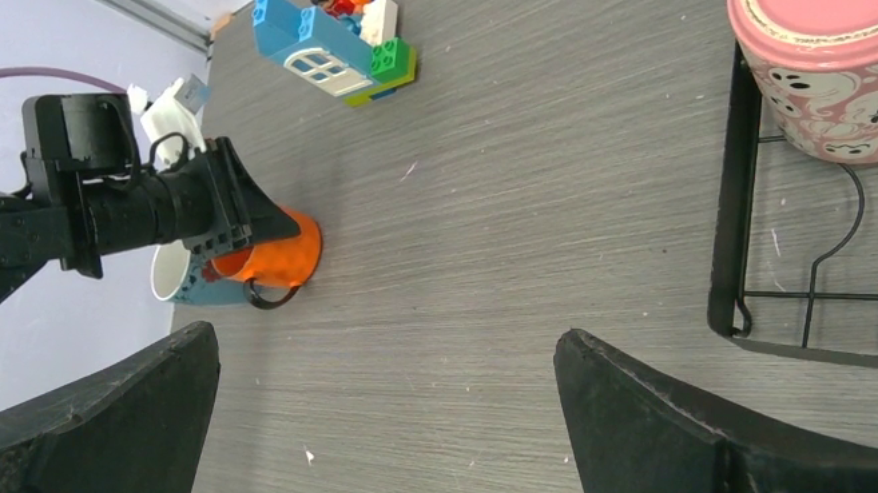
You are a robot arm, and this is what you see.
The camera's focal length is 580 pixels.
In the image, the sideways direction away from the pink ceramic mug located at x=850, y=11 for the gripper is left.
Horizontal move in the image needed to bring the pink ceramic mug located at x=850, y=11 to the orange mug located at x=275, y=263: left.
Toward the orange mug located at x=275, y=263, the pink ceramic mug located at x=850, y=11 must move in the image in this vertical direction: down.
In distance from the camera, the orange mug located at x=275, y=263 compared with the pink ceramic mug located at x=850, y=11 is farther.
